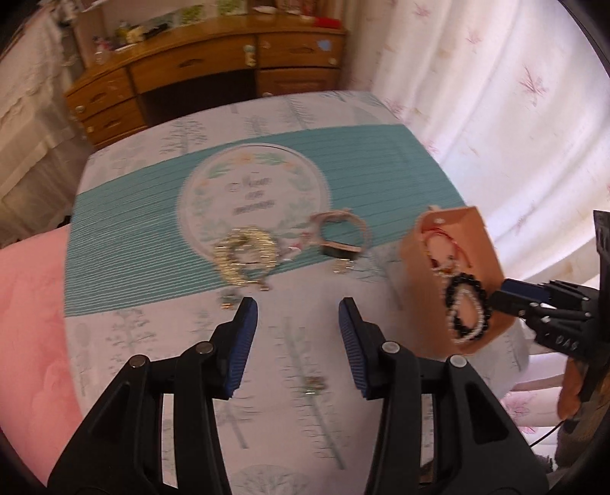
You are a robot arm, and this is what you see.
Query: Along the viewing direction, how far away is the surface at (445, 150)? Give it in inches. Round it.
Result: About 18 inches from the camera.
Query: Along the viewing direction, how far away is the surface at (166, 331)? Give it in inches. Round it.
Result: About 9 inches from the camera.
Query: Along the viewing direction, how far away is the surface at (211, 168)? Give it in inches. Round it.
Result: About 13 inches from the camera.
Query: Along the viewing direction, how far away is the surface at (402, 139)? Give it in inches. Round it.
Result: About 15 inches from the camera.
